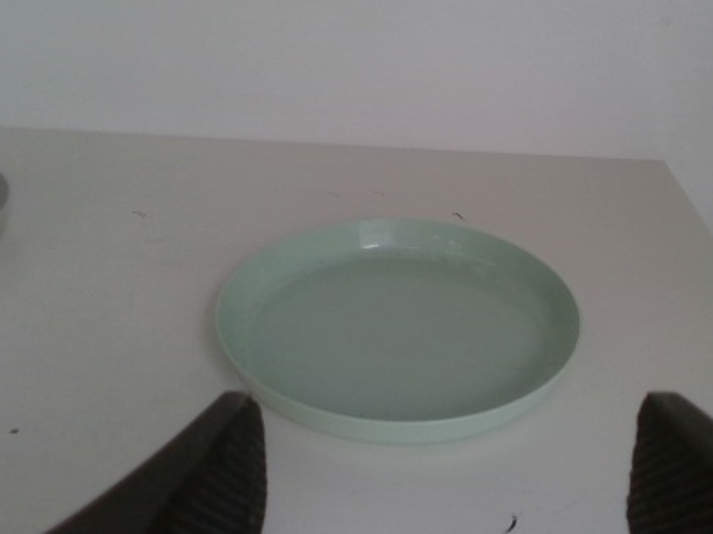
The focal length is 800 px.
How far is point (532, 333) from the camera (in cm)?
42.3
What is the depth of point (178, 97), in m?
0.637
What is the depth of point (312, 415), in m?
0.341
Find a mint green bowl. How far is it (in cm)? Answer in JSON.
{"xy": [398, 323], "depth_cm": 42.8}
